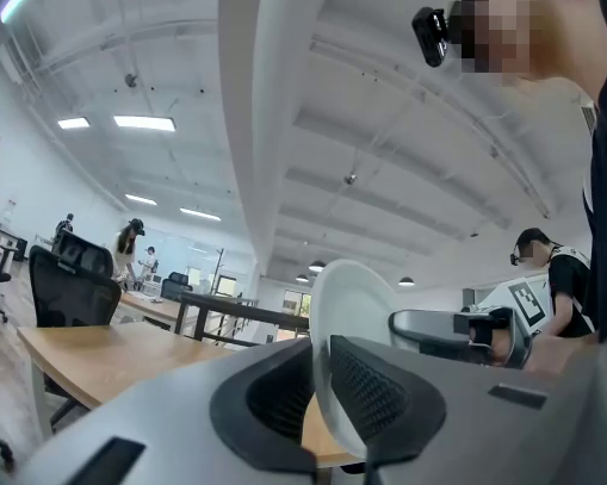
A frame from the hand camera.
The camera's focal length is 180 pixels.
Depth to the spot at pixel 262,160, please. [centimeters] 190.6
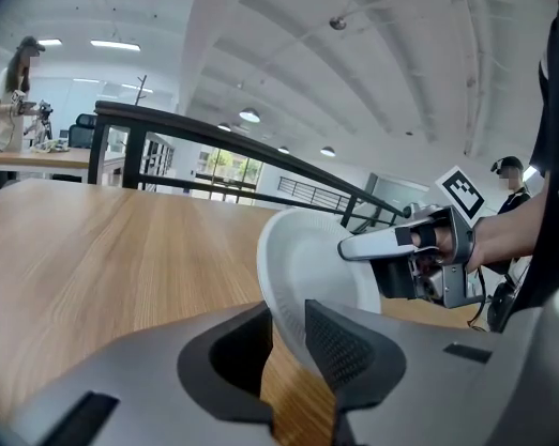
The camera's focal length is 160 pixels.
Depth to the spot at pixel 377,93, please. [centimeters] 305.0
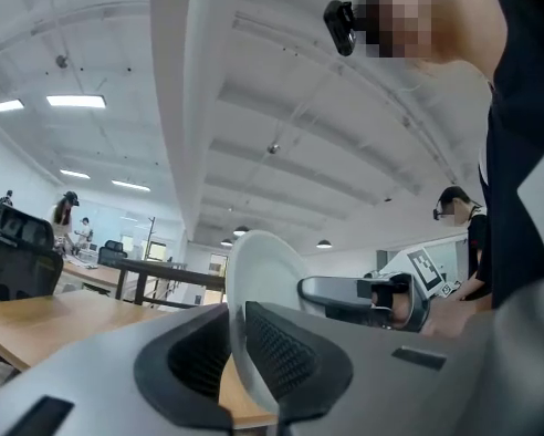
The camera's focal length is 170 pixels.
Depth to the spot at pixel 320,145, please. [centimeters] 354.8
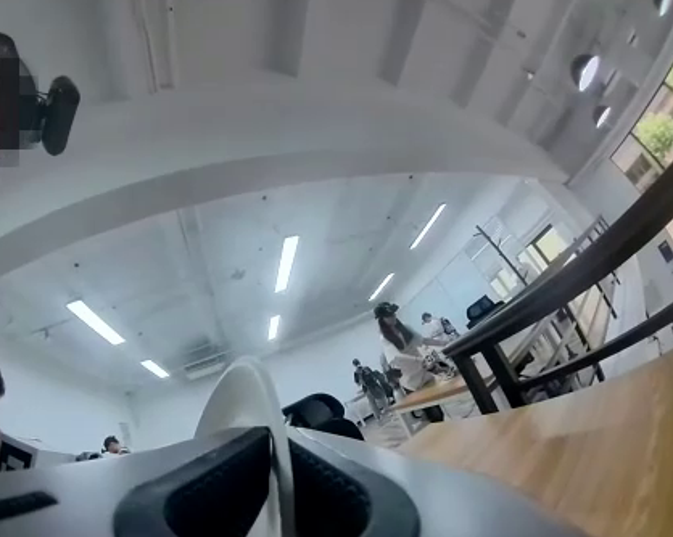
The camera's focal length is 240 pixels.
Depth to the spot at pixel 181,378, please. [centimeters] 490.2
